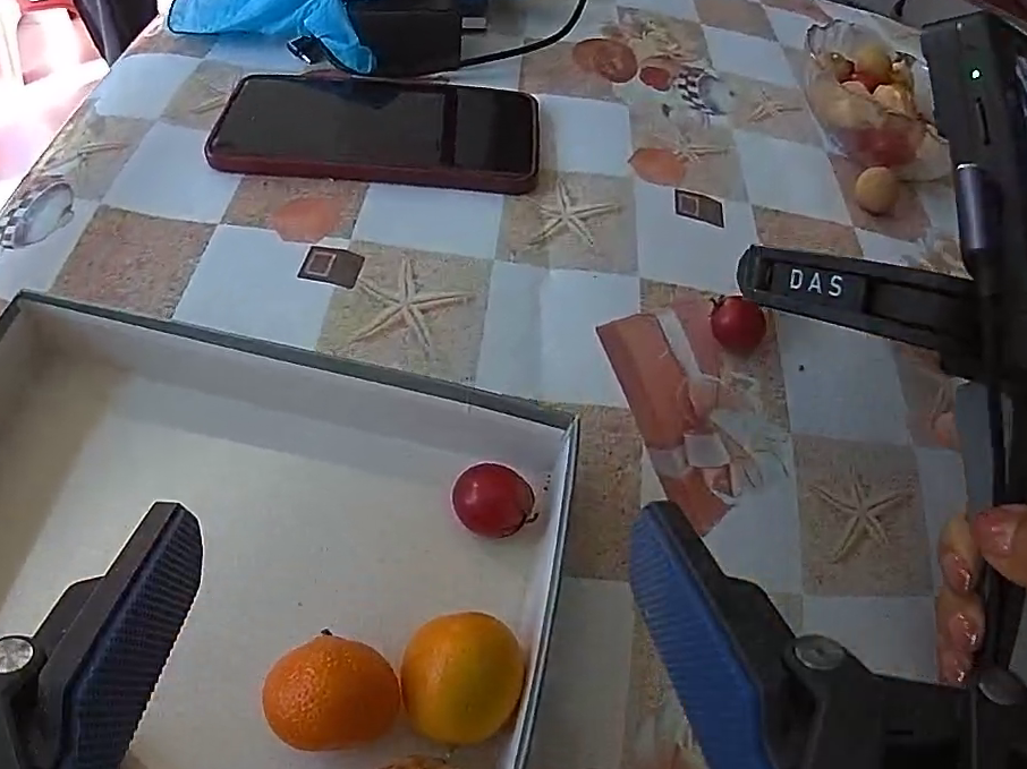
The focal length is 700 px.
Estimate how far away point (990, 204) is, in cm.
12.9
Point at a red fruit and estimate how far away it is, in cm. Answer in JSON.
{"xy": [489, 497], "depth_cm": 20.6}
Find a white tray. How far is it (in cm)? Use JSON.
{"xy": [313, 467], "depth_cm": 23.0}
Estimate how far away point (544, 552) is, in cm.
20.1
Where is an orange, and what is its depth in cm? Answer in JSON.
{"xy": [464, 660], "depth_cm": 16.5}
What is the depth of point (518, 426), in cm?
21.6
